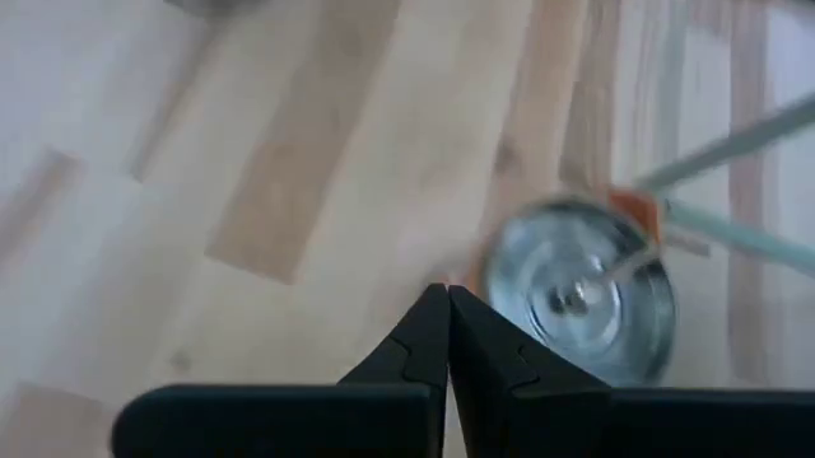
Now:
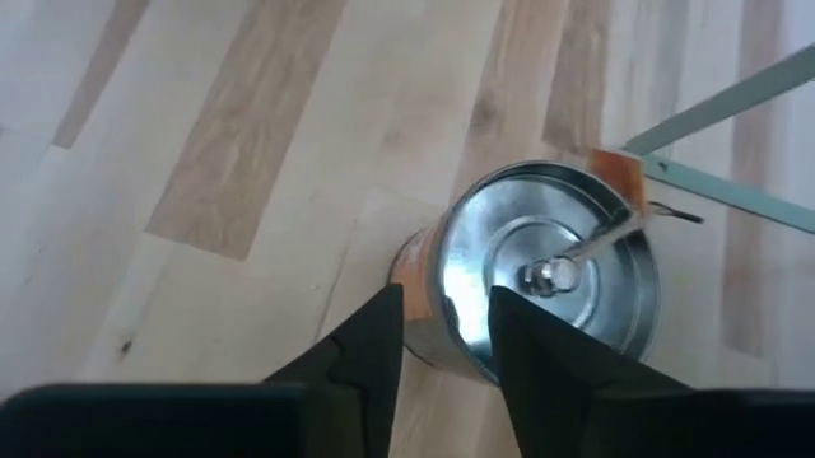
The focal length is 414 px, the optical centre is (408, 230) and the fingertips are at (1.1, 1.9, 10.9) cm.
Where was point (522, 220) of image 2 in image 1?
[554, 248]
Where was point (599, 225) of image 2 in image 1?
[619, 254]
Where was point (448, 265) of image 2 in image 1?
[493, 286]
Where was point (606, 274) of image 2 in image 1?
[628, 296]
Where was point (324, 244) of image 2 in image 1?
[362, 271]
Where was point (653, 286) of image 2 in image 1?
[671, 307]
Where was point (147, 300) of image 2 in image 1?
[203, 318]
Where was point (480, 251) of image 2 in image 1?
[517, 274]
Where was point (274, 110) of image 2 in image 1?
[317, 152]
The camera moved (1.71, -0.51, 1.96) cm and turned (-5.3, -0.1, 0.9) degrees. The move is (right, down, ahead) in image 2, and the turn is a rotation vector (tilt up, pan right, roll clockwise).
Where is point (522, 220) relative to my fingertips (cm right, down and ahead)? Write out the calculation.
Same point in image 1: (554, 248)
Lens distortion: small
Corrected for the turn = (554, 248) rotated by (5.3, 0.1, -0.9) degrees = (555, 207)
Shift in x = 555 - 522 = 33 px
Pixels from centre = 555 - 408 = 147 px
Depth = (focal length × move right - pixels from centre × move ahead) / shift = (414 × 1.71 - 147 × 1.96) / 33 = (707.94 - 288.12) / 33 = 419.82 / 33 = 12.7 cm
Right of the camera = (x - centre x) × depth / focal length = (522 - 408) × 12.7 / 414 = 3.5 cm
Down from the camera = (y - centre y) × depth / focal length = (220 - 230) × 12.7 / 414 = -0.3 cm
Offset = (right, down, depth) - fingertips = (3.5, -0.3, 12.7) - (1.1, 1.9, 10.9) = (2.4, -2.2, 1.8) cm
Between the fingers? no
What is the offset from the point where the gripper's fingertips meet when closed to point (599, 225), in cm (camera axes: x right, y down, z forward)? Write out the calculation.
Same point in image 1: (619, 254)
Lens distortion: small
Corrected for the turn = (619, 254) rotated by (5.3, 0.1, -0.9) degrees = (620, 212)
Shift in x = 620 - 599 = 21 px
Pixels from centre = 620 - 408 = 212 px
Depth = (focal length × move right - pixels from centre × move ahead) / shift = (414 × 1.71 - 212 × 1.96) / 21 = (707.94 - 415.52) / 21 = 292.42 / 21 = 13.9 cm
Right of the camera = (x - centre x) × depth / focal length = (599 - 408) × 13.9 / 414 = 6.4 cm
Down from the camera = (y - centre y) × depth / focal length = (225 - 230) × 13.9 / 414 = -0.2 cm
Offset = (right, down, depth) - fingertips = (6.4, -0.2, 13.9) - (1.1, 1.9, 10.9) = (5.3, -2.1, 3.0) cm
Between the fingers? no
